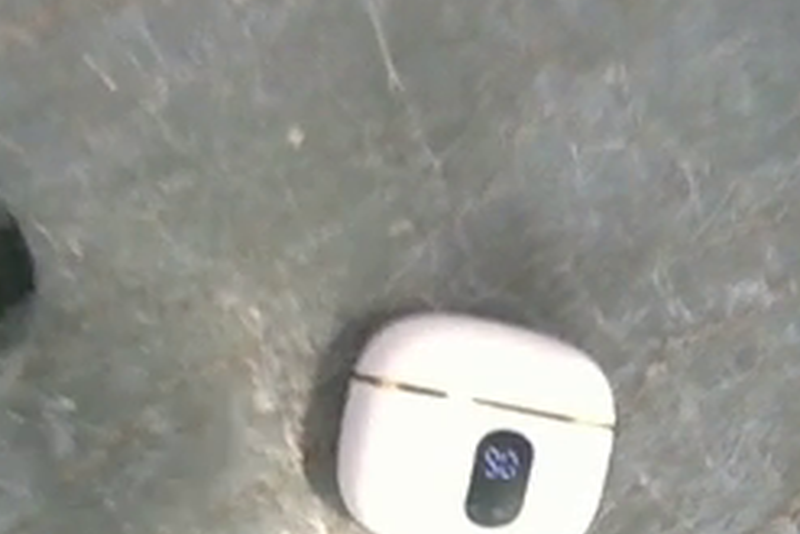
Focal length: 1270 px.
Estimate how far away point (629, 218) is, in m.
0.27
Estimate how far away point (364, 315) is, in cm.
24.5
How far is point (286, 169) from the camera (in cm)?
23.5
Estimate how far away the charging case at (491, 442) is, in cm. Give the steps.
True span ~ 5.1 cm
Endpoints: (348, 414), (608, 466)
Apparent span = sqrt((608 - 348)**2 + (466 - 414)**2) = 265 px
Depth = focal length * true span / apparent span = 1270 * 5.1 / 265 = 24.4 cm
